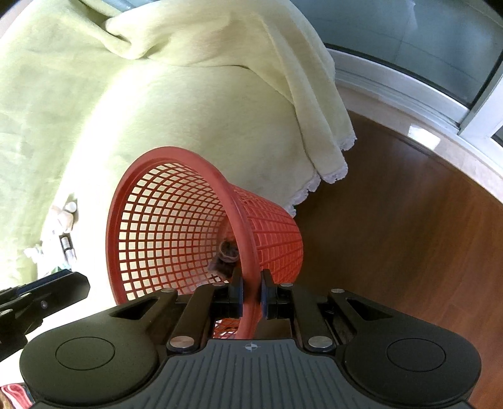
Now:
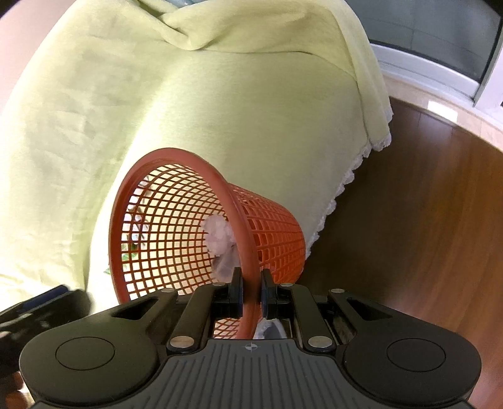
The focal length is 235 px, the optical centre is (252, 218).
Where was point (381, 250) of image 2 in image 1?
[325, 290]
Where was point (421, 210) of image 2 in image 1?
[377, 249]
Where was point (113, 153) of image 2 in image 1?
[51, 172]
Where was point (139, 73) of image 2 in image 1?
[76, 87]
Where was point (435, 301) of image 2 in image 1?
hidden
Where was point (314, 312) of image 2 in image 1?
on the gripper
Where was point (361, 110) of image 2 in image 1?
[302, 142]
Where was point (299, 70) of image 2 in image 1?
[226, 92]
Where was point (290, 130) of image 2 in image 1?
hidden
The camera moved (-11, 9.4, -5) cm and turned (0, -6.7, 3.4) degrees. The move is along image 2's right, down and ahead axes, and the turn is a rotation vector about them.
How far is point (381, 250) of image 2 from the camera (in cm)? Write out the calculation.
Match in image 1: (325, 290)
Lens distortion: too large to triangulate
Depth: about 65.8 cm
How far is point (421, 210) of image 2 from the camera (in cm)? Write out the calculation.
Match in image 1: (377, 249)
Lens distortion: too large to triangulate
Depth: about 60.7 cm
